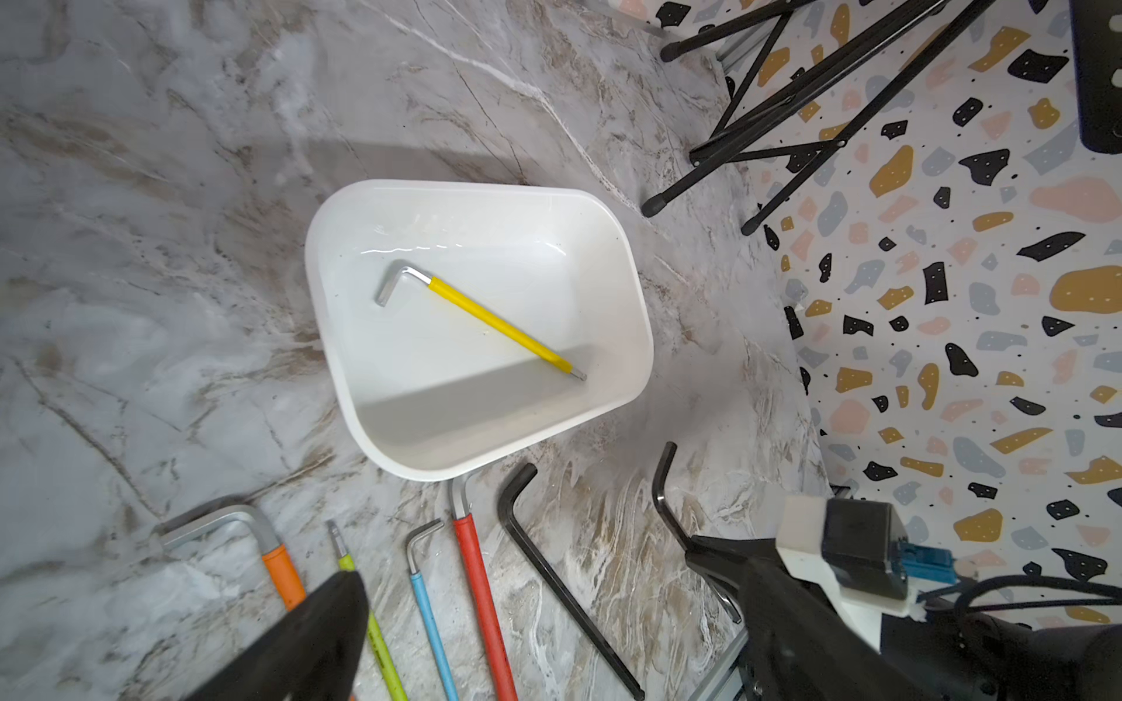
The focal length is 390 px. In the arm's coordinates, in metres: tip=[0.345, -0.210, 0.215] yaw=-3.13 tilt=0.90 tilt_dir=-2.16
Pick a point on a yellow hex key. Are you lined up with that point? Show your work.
Yellow hex key: pixel (498, 322)
Spot straight below the gripper: (373, 513)
Gap right in the image ≈ 0.076 m
Gap up in the image ≈ 0.130 m
Image right, in the arm's axes = (cos(yaw), sin(yaw)) = (cos(-3.13), sin(-3.13)) = (-1.000, -0.012)
Image up, in the arm's axes = (-sin(yaw), cos(yaw)) = (0.012, -1.000)
Move = gap right × image right + gap up × image up = 0.076 × (-1.000, -0.012) + 0.130 × (0.012, -1.000) = (-0.074, -0.131) m
New position = tip + move = (0.345, -0.210) + (-0.074, -0.131) = (0.271, -0.341) m
Distance to move = √((-0.074)² + (-0.131)²) = 0.150 m
Lined up (within 0.02 m)? 0.150 ≥ 0.02, so no
